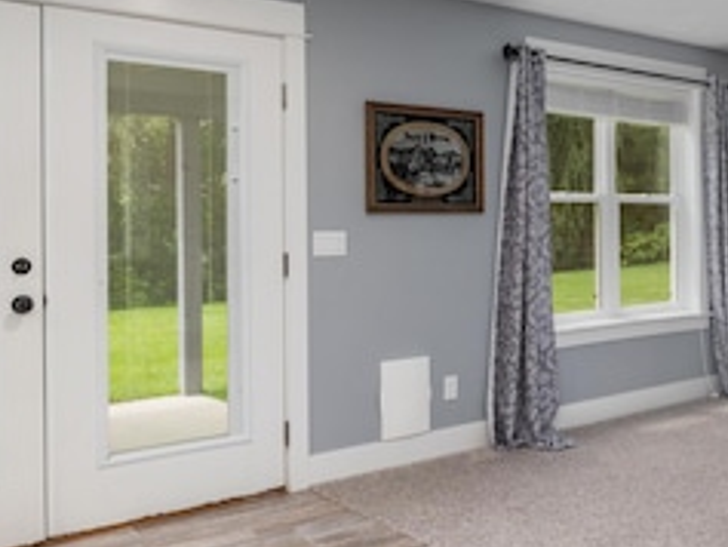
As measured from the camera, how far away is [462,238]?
5011 mm

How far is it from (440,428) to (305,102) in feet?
5.70

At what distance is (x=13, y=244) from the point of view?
396 cm

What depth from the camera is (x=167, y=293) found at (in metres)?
4.32

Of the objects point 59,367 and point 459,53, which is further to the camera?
point 459,53

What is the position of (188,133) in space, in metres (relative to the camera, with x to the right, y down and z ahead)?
(-0.69, -0.59, 4.32)

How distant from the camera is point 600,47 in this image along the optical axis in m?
5.43

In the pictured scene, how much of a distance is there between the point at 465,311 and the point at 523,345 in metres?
0.37

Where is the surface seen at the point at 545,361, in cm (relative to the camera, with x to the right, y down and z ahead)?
(98, 47, 510)

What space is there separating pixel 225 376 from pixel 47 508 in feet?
2.68

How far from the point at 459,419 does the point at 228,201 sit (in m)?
1.61

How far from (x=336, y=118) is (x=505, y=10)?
1189 mm

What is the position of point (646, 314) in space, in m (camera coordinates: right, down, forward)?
(1.78, 0.27, 5.88)

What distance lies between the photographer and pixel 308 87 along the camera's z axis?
450 cm

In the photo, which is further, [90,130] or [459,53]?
[459,53]

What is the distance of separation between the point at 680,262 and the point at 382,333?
7.98 feet

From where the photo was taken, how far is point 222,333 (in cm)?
444

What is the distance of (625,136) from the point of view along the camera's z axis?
5.92 meters

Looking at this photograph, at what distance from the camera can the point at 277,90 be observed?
4.42 metres

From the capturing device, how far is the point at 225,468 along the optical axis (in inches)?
174
